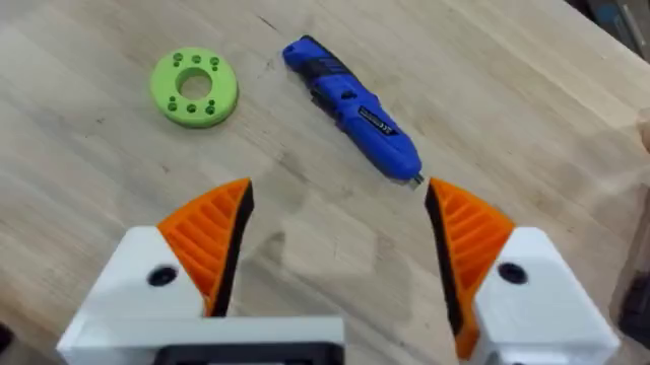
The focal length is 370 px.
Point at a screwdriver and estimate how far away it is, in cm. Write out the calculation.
Position in the image: (349, 106)
Opposite edges: (293, 43), (422, 180)
Size in pixels = √((422 - 293)² + (180 - 43)²) = 188 px
Actual size ≈ 21.7 cm
Distance from the camera = focal length · actual size / size in pixels = 370 · 21.7 / 188 = 42.7 cm
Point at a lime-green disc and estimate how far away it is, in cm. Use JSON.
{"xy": [195, 88], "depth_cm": 41.5}
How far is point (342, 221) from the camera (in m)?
0.42
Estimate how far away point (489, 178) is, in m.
0.46
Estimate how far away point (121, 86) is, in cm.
40.4
